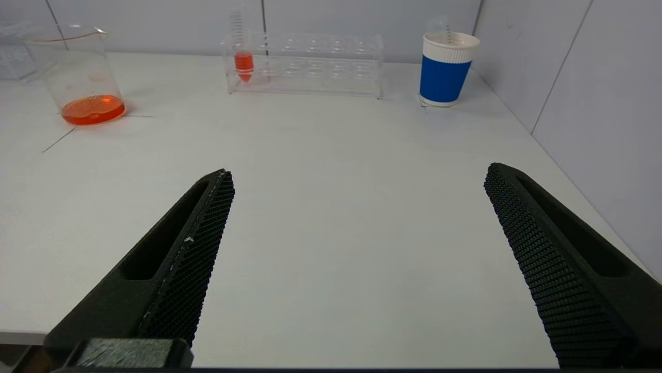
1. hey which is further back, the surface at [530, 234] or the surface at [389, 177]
the surface at [389, 177]
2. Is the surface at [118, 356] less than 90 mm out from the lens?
yep
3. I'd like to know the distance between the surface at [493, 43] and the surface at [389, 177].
375 mm
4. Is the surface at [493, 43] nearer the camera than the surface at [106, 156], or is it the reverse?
the surface at [106, 156]
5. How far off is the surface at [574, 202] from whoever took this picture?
338 mm
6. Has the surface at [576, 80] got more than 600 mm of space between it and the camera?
nope
